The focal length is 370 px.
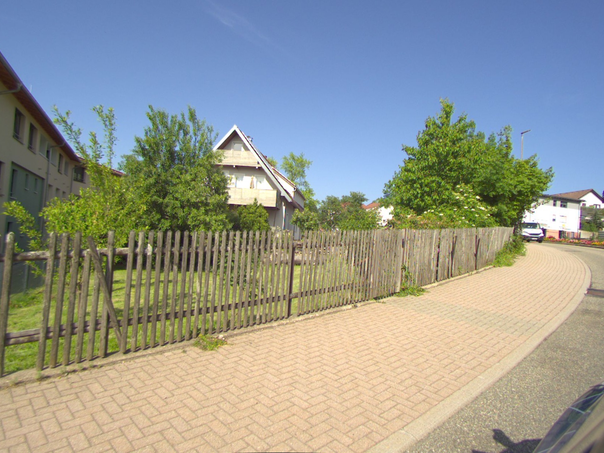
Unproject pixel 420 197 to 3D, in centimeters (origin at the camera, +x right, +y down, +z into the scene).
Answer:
(485, -115, 1577)

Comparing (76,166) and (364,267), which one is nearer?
(364,267)

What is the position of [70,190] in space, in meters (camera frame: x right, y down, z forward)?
(-23.91, -3.56, 37.20)

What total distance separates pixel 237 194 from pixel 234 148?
727 centimetres

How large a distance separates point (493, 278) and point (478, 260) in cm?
137

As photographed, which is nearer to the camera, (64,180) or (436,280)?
(436,280)

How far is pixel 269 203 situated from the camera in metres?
31.6

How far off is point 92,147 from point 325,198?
2544 inches

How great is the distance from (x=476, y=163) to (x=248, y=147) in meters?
20.9

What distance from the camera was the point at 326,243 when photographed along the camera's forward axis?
5780 millimetres

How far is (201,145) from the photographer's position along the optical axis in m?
18.8

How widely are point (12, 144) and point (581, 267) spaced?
1027 inches

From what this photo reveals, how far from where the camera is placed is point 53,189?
3055 centimetres

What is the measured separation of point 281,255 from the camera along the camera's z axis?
5106 millimetres

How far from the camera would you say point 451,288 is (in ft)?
27.1

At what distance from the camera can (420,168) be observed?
628 inches

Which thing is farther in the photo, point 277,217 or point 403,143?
point 277,217

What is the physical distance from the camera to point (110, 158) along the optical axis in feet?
19.7

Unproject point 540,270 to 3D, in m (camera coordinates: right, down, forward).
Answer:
(7.17, 1.29, 11.77)

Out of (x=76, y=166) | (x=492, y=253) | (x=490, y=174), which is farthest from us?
(x=76, y=166)

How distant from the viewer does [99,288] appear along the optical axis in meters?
9.58

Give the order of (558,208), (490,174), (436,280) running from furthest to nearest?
1. (558,208)
2. (490,174)
3. (436,280)

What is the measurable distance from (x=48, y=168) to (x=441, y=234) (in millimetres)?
30196
